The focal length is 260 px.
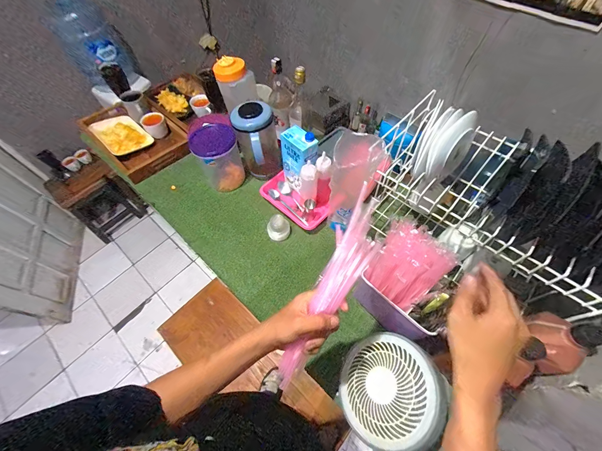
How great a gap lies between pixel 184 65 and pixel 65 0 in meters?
1.01

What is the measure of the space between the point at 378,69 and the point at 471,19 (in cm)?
65.8

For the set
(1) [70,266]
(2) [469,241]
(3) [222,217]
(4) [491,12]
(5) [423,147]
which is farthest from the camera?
(1) [70,266]

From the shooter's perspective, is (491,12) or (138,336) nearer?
(491,12)

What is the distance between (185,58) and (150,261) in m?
1.51

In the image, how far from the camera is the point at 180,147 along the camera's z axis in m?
0.94

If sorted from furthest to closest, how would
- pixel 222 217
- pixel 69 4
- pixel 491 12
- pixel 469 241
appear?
pixel 491 12 > pixel 69 4 > pixel 222 217 > pixel 469 241

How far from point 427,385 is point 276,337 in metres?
0.29

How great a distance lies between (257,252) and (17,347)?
74.67 inches

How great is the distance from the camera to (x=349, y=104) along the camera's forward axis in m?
2.09

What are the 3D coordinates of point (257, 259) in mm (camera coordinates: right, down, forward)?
(-122, 95, 733)

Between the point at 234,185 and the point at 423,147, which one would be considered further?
the point at 234,185

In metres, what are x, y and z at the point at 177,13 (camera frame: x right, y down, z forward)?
(-0.769, -1.326, 1.616)

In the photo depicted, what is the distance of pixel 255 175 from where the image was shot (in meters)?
0.89

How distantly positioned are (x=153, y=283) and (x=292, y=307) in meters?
1.76

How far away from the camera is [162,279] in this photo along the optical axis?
5.902 feet

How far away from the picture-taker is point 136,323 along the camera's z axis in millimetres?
1602

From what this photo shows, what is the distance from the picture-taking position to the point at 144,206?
207.2 centimetres

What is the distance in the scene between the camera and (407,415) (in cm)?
43.5

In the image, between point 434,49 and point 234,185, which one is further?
point 434,49

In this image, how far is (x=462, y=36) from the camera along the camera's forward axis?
1336 mm

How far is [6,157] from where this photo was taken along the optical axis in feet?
4.70

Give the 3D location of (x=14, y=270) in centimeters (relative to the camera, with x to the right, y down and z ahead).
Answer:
(-143.0, 22.4, 129.4)
